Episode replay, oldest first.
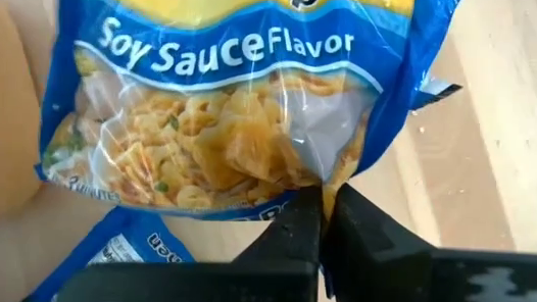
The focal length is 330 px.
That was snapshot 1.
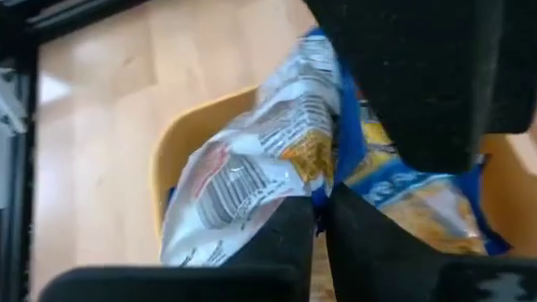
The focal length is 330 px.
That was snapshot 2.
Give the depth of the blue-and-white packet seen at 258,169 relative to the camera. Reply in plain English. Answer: Somewhere near 3.9 inches.
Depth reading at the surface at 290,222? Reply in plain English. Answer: Maybe 3.0 inches.
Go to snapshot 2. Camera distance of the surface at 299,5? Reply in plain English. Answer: Roughly 12.5 inches.
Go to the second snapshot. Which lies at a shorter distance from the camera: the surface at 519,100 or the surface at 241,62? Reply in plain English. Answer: Should be the surface at 519,100.
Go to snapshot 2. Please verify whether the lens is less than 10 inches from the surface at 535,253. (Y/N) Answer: Y
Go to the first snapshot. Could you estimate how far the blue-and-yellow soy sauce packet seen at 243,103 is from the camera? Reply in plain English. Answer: Its depth is about 3.8 inches.
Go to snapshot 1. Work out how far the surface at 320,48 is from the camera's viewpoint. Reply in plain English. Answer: Roughly 3.6 inches.
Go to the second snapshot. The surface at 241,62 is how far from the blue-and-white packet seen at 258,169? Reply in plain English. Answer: That's roughly 9.2 inches.
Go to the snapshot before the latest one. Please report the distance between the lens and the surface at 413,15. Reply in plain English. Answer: 3.7 inches from the camera.
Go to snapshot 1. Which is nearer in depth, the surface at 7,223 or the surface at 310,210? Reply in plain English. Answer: The surface at 310,210 is in front.
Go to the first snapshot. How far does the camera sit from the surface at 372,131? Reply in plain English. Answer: Roughly 3.8 inches.
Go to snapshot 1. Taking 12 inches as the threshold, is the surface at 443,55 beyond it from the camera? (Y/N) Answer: N
